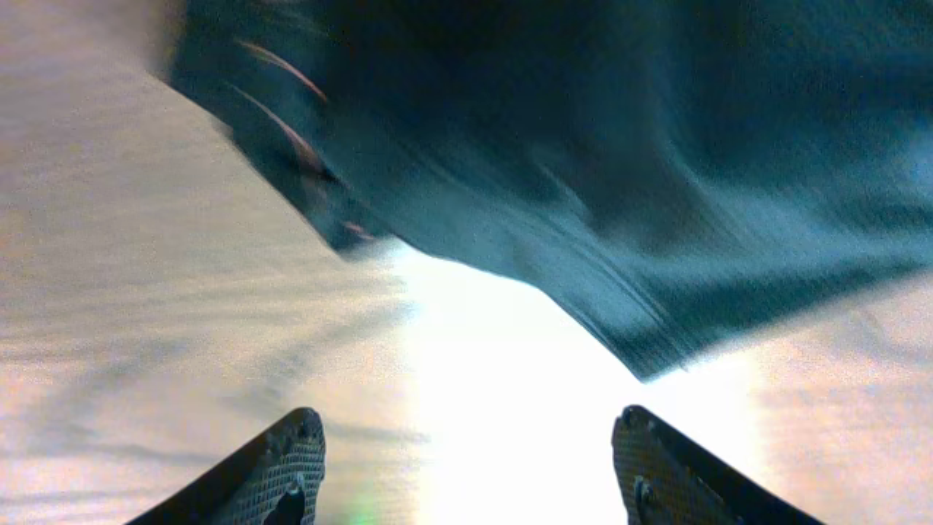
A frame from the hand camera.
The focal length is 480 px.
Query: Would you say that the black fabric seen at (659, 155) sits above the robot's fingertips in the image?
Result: Yes.
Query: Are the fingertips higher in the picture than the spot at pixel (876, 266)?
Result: No.
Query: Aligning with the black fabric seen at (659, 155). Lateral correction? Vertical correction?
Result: Right by 5.0 cm / up by 4.3 cm.
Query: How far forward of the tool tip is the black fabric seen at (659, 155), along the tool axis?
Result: 5.3 cm.
